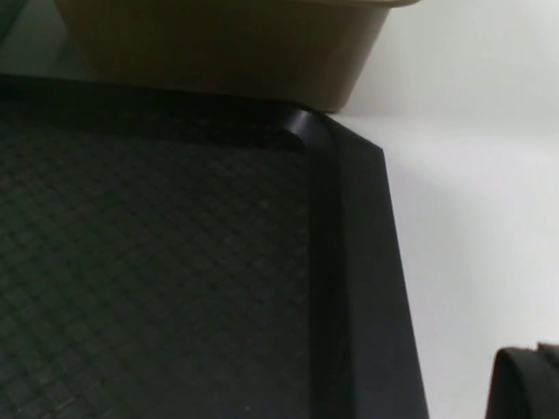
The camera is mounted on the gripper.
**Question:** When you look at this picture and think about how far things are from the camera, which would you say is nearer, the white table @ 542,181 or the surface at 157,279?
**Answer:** That's the surface at 157,279.

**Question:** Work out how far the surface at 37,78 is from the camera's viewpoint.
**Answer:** 38.6 centimeters.

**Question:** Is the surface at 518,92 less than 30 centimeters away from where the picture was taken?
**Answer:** No.

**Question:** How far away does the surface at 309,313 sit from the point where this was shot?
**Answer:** The surface at 309,313 sits about 27.8 centimeters away.

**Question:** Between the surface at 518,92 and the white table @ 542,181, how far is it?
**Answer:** I'd say 10.6 centimeters.

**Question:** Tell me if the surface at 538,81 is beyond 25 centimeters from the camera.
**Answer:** Yes.

